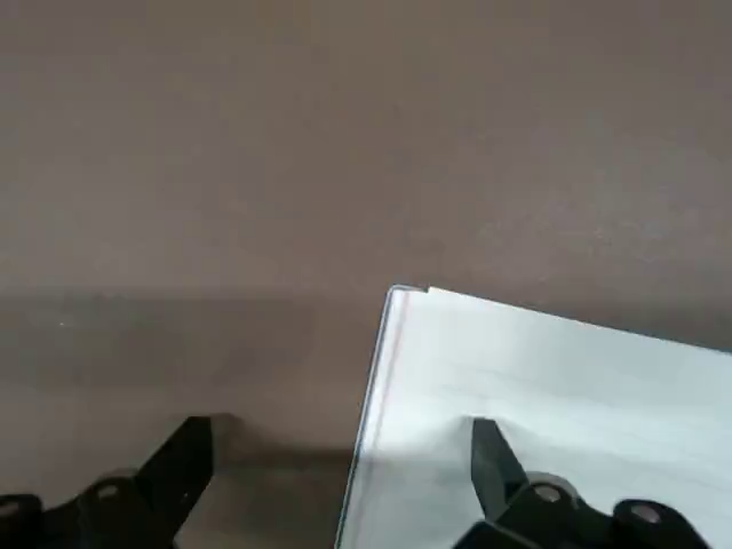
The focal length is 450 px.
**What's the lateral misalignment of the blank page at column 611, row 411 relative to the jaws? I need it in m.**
0.09 m to the right

